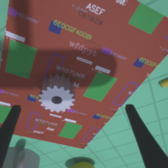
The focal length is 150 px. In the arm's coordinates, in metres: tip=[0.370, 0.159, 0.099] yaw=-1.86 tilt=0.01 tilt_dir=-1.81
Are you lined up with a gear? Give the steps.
Gear: at (58, 89)
Going straight down, the gripper lands at: (72, 69)
Offset right in the image ≈ -0.015 m
Offset up in the image ≈ -0.011 m
Image right, in the arm's axes = (cos(yaw), sin(yaw)) = (cos(-1.86), sin(-1.86)) = (-0.285, -0.958)
Image up, in the arm's axes = (-sin(yaw), cos(yaw)) = (0.958, -0.285)
Move = offset right × image right + offset up × image up = -0.015 × (-0.285, -0.958) + (-0.011) × (0.958, -0.285) = (-0.006, 0.018) m
Goal = tip + move = (0.370, 0.159) + (-0.006, 0.018) = (0.364, 0.177) m
Distance to move = √((-0.006)² + 0.018²) = 0.019 m
Lined up (within 0.02 m)? 0.019 < 0.02, so yes
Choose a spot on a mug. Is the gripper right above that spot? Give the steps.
Mug: at (28, 167)
Going straight down, the gripper lands at: (72, 69)
Offset right in the image ≈ -0.084 m
Offset up in the image ≈ -0.196 m
Image right, in the arm's axes = (cos(yaw), sin(yaw)) = (cos(-1.86), sin(-1.86)) = (-0.285, -0.958)
Image up, in the arm's axes = (-sin(yaw), cos(yaw)) = (0.958, -0.285)
Move = offset right × image right + offset up × image up = -0.084 × (-0.285, -0.958) + (-0.196) × (0.958, -0.285) = (-0.164, 0.136) m
Goal = tip + move = (0.370, 0.159) + (-0.164, 0.136) = (0.206, 0.295) m
Distance to move = √((-0.164)² + 0.136²) = 0.213 m
Lined up (within 0.02 m)? 0.213 ≥ 0.02, so no
